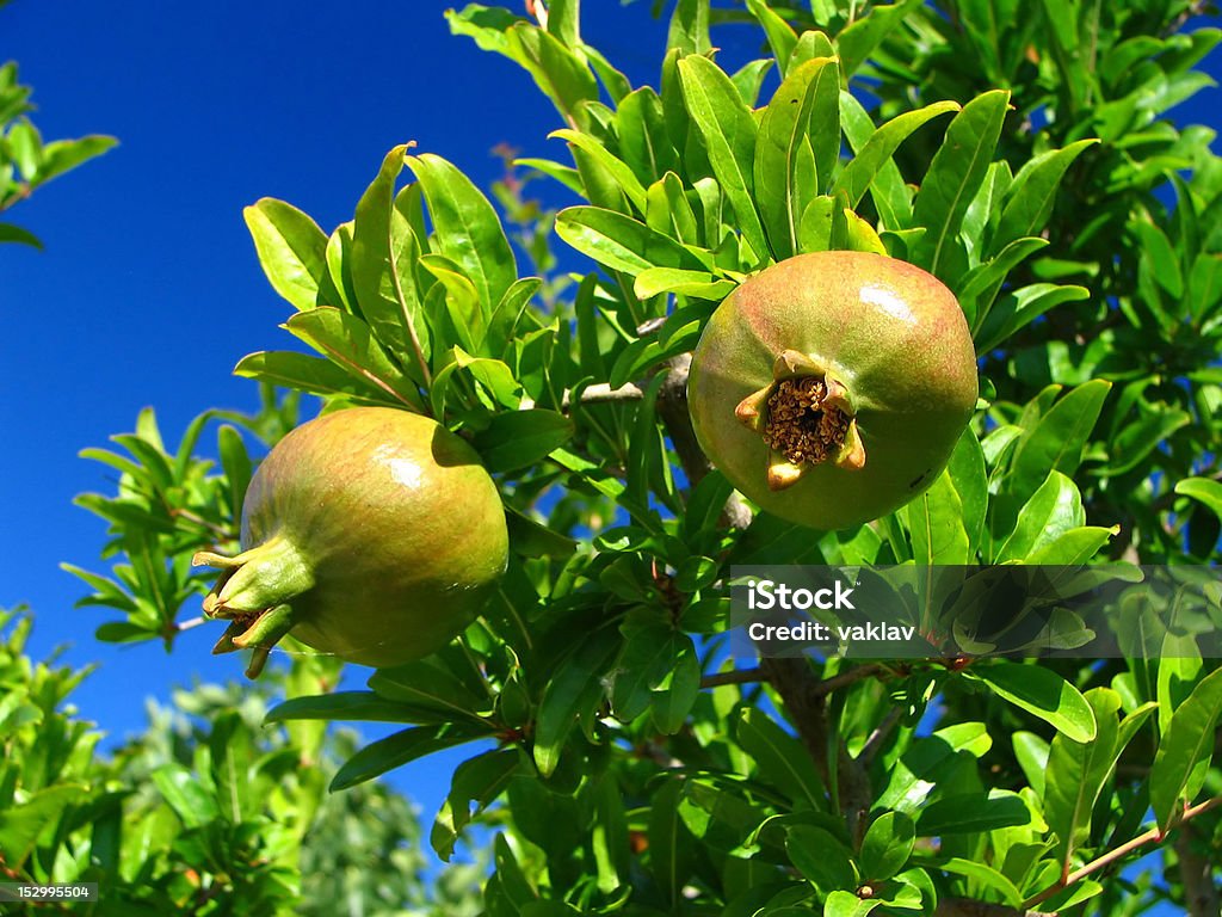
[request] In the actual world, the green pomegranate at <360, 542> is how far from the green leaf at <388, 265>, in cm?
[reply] My estimate is 9.3 cm.
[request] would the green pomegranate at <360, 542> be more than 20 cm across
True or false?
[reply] false
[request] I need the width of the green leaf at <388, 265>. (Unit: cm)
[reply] Close to 2.2 cm.
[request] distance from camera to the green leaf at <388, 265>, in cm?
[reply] 48.9 cm.
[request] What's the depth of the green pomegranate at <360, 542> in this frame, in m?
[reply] It's about 0.440 m away.
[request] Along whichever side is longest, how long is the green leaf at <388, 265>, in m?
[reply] 0.066 m end to end.
